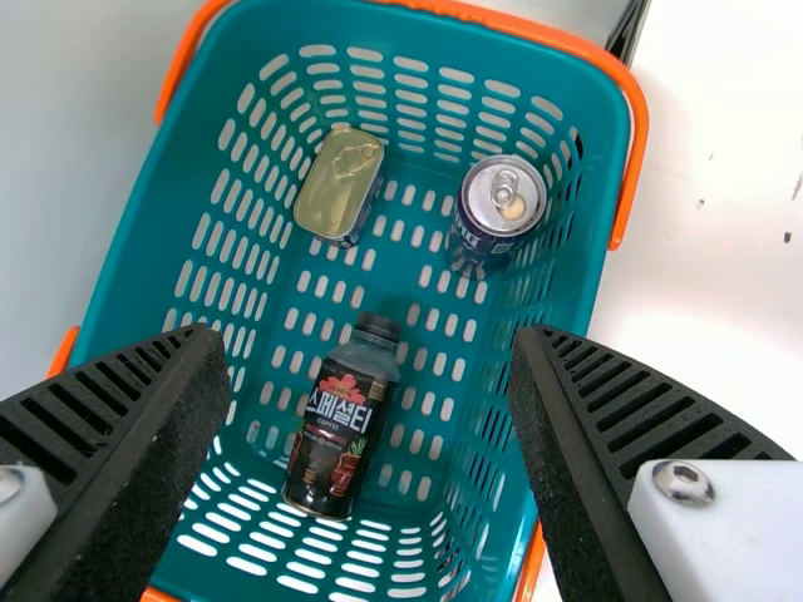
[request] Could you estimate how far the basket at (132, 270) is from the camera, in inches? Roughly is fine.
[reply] 11 inches
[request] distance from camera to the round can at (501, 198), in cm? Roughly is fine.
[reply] 32 centimetres
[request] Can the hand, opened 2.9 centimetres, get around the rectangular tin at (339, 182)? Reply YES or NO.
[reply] NO
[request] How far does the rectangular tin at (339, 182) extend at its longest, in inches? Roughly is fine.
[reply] 4 inches
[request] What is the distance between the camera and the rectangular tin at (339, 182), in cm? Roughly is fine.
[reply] 43 centimetres
